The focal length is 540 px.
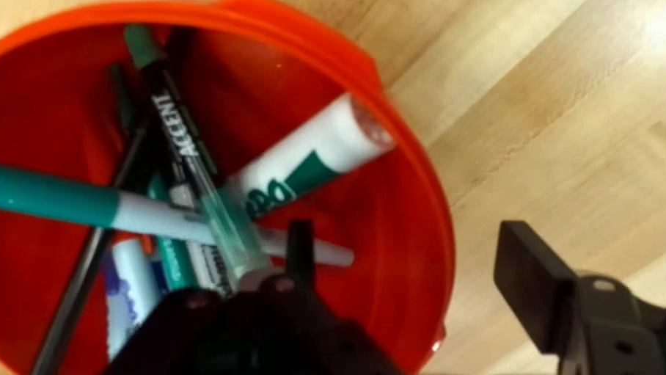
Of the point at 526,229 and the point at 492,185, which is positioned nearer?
the point at 526,229

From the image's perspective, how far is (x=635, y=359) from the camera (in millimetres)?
93

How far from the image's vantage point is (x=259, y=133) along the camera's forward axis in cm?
20.7

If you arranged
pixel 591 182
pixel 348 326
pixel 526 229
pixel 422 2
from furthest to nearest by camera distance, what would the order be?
1. pixel 591 182
2. pixel 422 2
3. pixel 526 229
4. pixel 348 326

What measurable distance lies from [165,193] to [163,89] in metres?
0.034

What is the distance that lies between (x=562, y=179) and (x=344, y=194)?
0.275ft

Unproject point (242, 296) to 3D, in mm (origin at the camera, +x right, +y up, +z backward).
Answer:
(-21, -25, -124)

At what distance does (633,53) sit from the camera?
186 millimetres

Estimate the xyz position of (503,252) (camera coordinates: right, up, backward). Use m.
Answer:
(0.052, -0.020, -0.167)

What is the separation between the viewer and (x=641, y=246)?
0.222 m

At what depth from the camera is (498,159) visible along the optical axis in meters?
0.208

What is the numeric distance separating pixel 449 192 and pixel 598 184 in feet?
0.182

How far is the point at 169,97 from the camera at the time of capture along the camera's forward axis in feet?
0.536

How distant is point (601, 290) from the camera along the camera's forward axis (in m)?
0.124

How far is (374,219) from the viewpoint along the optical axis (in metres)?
0.205

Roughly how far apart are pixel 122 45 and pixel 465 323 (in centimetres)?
18.5

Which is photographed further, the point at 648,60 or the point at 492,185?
the point at 492,185

